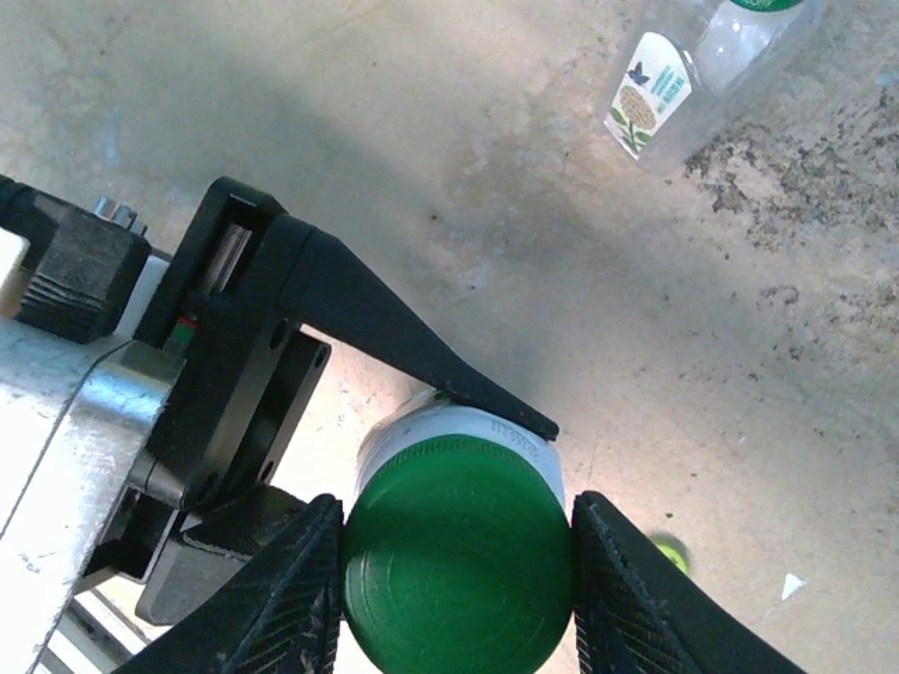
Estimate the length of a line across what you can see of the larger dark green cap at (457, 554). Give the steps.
Actual span ≈ 3.7 cm
Edges: (343, 554), (572, 554)
Span in pixels = 572 − 343 = 229 px
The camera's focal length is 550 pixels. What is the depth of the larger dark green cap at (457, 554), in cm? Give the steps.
Distance from the camera = focal length × actual span ÷ span in pixels = 550 × 3.7 ÷ 229 = 8.9 cm
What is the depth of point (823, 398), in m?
0.289
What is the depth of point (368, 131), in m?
0.310
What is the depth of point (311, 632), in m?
0.077
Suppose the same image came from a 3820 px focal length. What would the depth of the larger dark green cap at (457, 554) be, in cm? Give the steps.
Distance from the camera = focal length × actual span ÷ span in pixels = 3820 × 3.7 ÷ 229 = 61.7 cm
